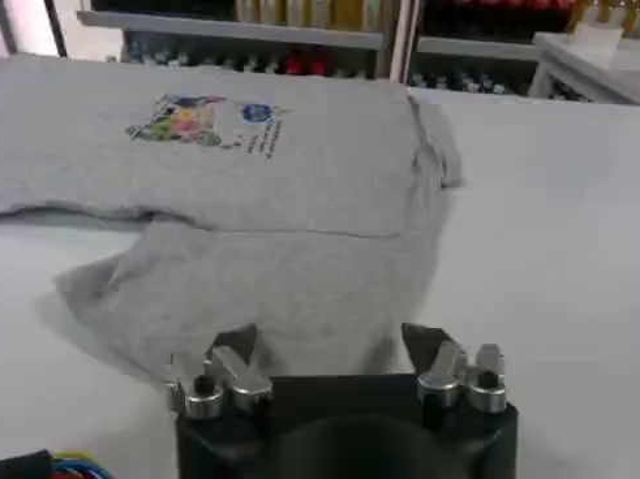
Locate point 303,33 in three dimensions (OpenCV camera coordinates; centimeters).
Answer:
(-4.8, -59.3, 124.7)

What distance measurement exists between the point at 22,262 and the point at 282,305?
0.534 feet

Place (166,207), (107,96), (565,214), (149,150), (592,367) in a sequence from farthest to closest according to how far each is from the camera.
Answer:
(107,96) → (149,150) → (565,214) → (166,207) → (592,367)

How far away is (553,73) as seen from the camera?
106.2cm

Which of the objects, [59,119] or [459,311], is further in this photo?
[59,119]

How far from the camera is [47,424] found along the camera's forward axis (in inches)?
7.09

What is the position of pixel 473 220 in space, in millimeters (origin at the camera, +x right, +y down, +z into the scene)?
(120, -15, 337)

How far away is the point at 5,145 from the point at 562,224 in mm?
482

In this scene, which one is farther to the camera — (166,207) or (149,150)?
(149,150)

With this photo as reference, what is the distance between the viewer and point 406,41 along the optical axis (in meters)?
1.16

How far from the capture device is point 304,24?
1.25 meters

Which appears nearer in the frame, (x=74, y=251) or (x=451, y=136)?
(x=74, y=251)

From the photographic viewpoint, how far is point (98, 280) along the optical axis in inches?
9.72

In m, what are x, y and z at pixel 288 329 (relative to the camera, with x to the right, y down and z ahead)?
(-0.017, 0.048, 0.228)

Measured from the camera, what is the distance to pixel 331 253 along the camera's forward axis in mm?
288

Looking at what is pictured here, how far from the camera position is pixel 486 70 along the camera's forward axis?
1459 millimetres

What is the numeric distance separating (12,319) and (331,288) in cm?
17.3

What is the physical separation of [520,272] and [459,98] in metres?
0.37

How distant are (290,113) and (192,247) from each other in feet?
0.87

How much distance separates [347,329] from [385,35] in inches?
47.47

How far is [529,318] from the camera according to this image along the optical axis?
10.00 inches

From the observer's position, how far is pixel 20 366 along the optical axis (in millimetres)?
202

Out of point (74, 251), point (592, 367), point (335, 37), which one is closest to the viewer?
point (592, 367)
